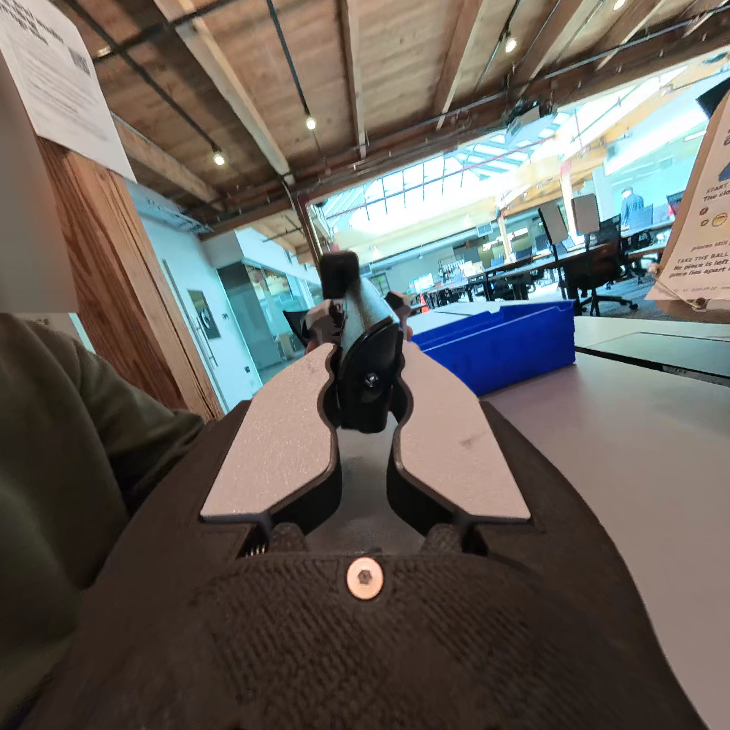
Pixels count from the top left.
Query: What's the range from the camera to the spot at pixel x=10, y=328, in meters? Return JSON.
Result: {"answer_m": 0.334}
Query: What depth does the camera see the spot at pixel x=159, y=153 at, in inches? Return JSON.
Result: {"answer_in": 142.9}
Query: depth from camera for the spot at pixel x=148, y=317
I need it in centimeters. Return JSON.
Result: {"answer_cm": 81.9}
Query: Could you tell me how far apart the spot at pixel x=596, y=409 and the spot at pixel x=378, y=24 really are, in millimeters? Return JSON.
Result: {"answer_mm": 4274}
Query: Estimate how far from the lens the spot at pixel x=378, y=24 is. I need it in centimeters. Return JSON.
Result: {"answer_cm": 298.1}
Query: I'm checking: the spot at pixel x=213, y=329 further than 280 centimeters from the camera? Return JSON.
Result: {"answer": true}
